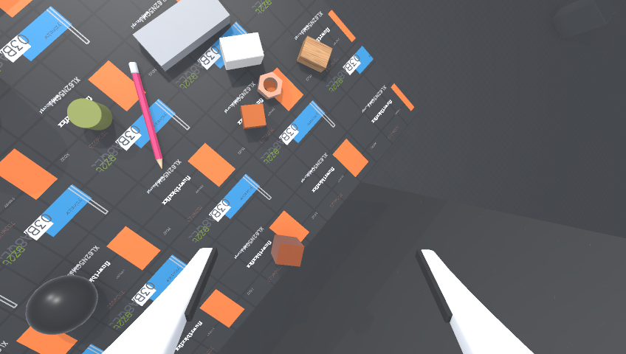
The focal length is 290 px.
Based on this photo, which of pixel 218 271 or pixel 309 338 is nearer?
pixel 218 271

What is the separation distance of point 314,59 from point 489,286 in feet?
1.619

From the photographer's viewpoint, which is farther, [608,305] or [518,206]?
[518,206]

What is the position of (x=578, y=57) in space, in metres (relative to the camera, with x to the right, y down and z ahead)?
(1.578, -0.713, 1.717)

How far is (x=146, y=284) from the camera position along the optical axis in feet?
1.318

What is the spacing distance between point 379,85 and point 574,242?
1.326 ft

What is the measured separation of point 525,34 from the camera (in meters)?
1.589

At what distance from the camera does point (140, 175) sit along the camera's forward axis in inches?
15.32

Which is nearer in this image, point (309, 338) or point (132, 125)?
point (132, 125)

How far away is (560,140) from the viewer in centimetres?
172.9

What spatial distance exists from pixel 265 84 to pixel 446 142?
4.317 feet

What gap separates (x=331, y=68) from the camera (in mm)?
453

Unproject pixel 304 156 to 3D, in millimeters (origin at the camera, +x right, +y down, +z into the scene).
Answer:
(-13, -32, 452)

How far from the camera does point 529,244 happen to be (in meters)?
0.517

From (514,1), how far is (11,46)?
6.673ft

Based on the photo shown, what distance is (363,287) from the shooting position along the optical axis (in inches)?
30.06

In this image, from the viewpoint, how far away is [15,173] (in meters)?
0.350
